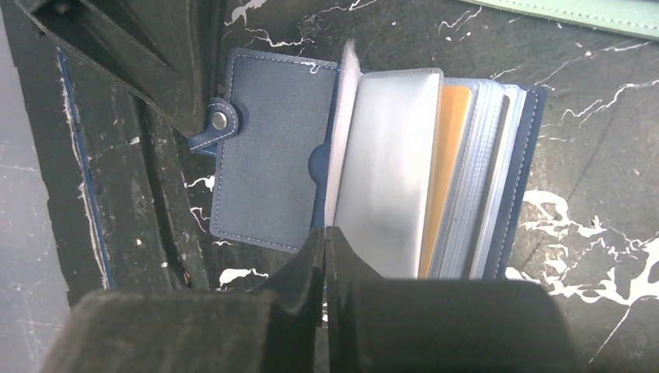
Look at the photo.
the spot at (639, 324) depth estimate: 0.14 meters.
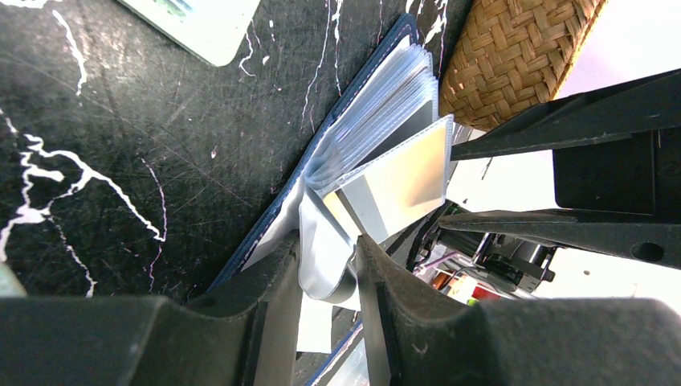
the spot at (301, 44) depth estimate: 0.10 meters.
